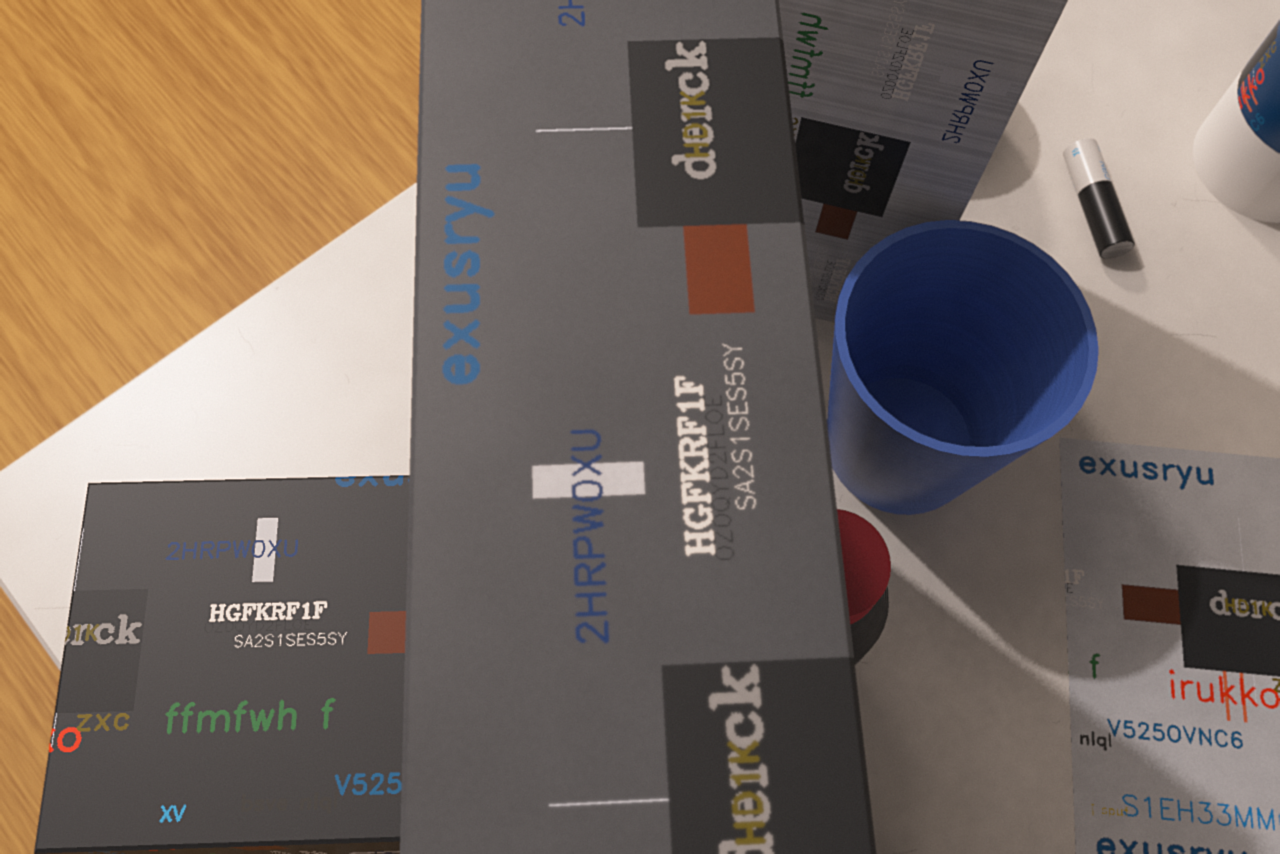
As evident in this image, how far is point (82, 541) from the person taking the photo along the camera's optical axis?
237 millimetres

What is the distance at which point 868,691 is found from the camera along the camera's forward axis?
16.94 inches

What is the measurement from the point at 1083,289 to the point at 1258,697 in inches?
6.65

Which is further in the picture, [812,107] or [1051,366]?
[1051,366]

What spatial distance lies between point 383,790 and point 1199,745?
1.052 feet

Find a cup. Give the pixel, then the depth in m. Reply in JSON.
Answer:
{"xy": [952, 362], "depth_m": 0.453}

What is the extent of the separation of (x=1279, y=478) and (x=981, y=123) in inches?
8.30

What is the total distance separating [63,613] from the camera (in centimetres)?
43.5

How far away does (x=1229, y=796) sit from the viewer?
419 mm

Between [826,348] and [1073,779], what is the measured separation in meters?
0.182

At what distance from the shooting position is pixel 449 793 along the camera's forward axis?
144 millimetres

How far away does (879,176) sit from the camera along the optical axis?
390 millimetres

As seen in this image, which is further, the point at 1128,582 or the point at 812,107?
the point at 1128,582

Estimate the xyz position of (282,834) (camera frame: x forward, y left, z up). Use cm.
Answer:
(21.7, 6.4, -7.3)

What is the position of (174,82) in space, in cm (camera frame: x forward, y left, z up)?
(125.8, 48.3, 35.7)

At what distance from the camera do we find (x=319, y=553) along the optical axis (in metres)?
0.237

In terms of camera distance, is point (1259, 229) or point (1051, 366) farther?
point (1259, 229)

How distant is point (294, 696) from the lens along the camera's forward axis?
8.92 inches
